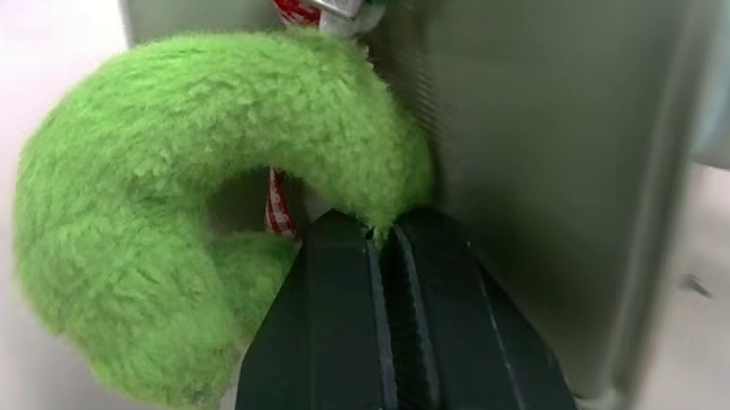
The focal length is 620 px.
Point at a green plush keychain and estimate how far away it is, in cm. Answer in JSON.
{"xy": [161, 299], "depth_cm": 7.9}
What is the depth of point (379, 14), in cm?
8.3
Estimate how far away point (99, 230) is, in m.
0.077
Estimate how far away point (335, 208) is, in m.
0.085
